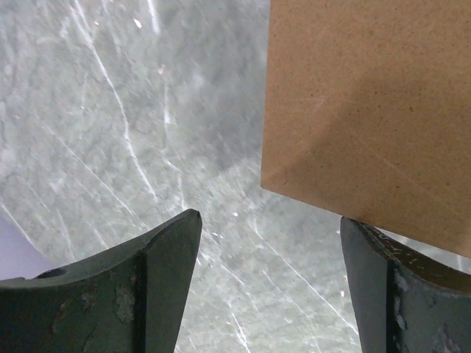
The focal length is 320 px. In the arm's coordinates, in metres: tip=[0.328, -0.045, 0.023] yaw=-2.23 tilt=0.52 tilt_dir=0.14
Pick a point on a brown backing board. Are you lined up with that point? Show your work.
Brown backing board: pixel (429, 124)
Going straight down, the gripper lands at: (281, 199)
Gap right in the picture: about 0.058 m
Gap up in the picture: about 0.055 m
Picture right, in the arm's axes = (cos(yaw), sin(yaw)) = (cos(-2.23), sin(-2.23)) = (-0.612, -0.790)
Picture up, in the arm's axes = (-sin(yaw), cos(yaw)) = (0.790, -0.612)
Move = gap right * picture right + gap up * picture up = 0.058 * (-0.612, -0.790) + 0.055 * (0.790, -0.612) = (0.008, -0.079) m
New position = tip + move = (0.328, -0.045) + (0.008, -0.079) = (0.336, -0.124) m
Distance to move = sqrt(0.008^2 + (-0.079)^2) = 0.079 m
Lined up (within 0.02 m)? 0.079 >= 0.02, so no
